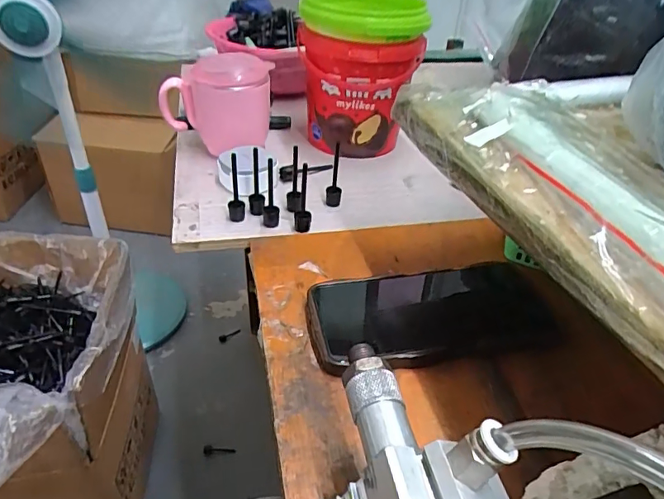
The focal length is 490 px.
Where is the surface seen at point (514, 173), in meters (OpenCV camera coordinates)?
(0.092, -0.038, 0.246)

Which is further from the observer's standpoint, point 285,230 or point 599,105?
point 285,230

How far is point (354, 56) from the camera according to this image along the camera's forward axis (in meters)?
0.462

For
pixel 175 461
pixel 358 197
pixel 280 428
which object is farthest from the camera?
pixel 175 461

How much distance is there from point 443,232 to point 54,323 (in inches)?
27.07

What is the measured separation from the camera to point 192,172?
51.3 centimetres

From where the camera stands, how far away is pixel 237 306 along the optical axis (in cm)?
136.0

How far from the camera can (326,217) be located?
1.526 ft

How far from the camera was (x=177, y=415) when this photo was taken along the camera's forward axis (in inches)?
44.88

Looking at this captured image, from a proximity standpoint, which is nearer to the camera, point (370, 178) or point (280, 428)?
point (280, 428)

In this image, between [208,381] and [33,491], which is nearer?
[33,491]

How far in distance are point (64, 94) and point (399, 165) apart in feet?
2.384

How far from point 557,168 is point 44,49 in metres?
0.903

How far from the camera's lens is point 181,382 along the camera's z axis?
1.190 meters

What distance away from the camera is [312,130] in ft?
1.824

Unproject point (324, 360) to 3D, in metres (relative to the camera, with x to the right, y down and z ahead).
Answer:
(-0.005, 0.071, 0.313)

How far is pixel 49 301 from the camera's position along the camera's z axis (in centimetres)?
82.6

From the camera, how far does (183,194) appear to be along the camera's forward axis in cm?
47.5

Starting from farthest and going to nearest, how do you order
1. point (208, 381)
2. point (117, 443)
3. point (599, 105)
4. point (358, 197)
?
1. point (208, 381)
2. point (117, 443)
3. point (358, 197)
4. point (599, 105)

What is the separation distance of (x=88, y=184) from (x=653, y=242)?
1.112 m

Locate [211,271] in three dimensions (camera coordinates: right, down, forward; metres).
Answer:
(-0.331, 0.060, 1.352)

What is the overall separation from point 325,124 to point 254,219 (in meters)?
0.153

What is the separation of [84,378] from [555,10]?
2.103 ft
